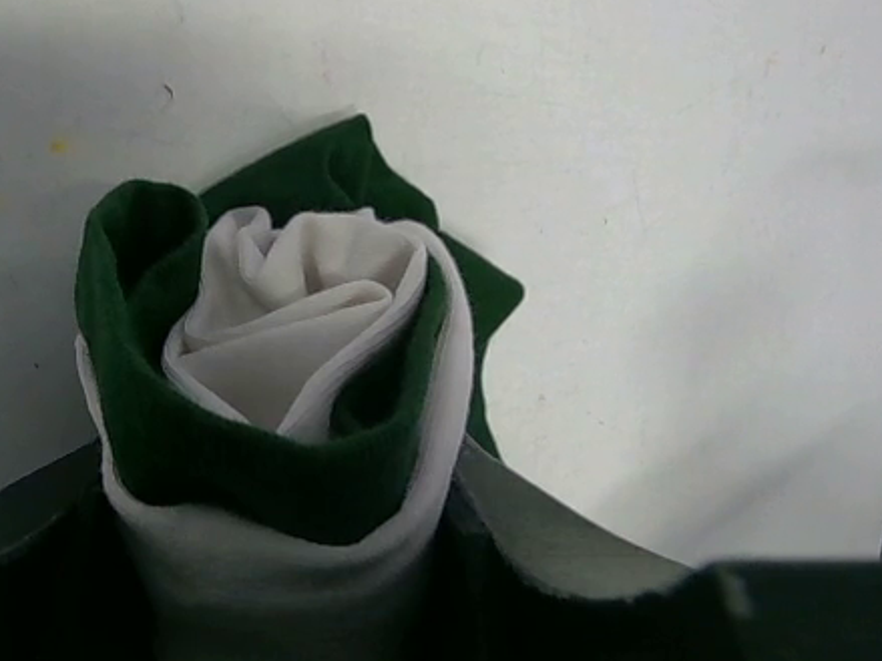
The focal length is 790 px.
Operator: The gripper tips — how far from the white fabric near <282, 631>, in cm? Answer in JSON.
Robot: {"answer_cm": 6.1}
